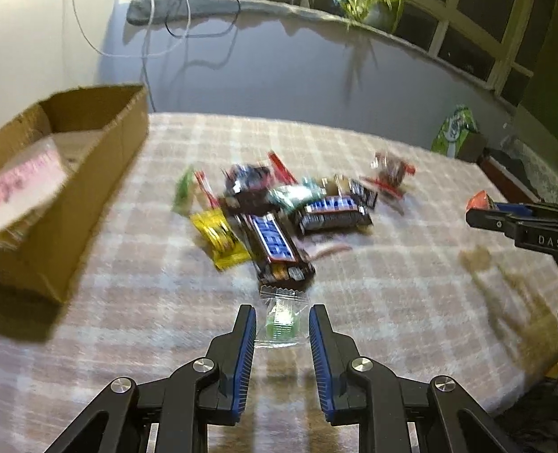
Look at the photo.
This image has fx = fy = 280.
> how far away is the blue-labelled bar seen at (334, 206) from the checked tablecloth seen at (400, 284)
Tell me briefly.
85 millimetres or so.
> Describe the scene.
A table with a pale checked covering holds a loose pile of small, colourful packets. An open cardboard box stands on the left, and black gripper fingers reach in from the bottom edge. Another dark gripper is visible at the right, with windows behind the table.
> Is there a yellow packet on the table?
Yes, there is one.
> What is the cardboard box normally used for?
It is normally used for storing or carrying things.
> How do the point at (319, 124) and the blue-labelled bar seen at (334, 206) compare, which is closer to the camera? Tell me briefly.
the blue-labelled bar seen at (334, 206)
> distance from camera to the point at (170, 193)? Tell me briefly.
The depth is 231 millimetres.
